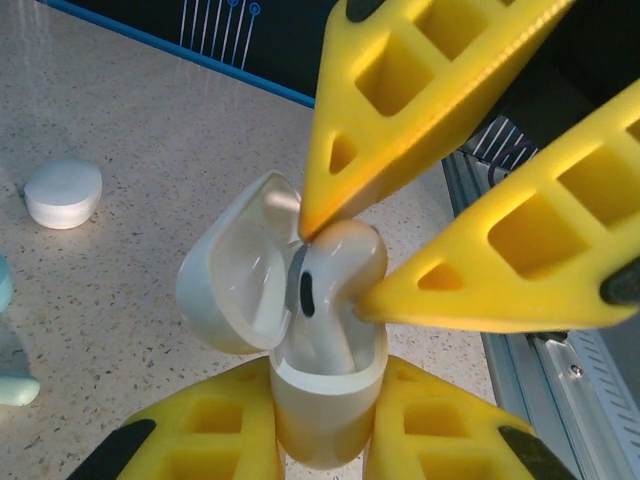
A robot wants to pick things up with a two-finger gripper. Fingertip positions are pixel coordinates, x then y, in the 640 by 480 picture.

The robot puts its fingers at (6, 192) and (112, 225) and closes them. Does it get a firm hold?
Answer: Yes

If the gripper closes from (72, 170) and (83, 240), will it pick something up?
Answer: Yes

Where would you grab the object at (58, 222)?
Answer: [[22, 190], [111, 213]]

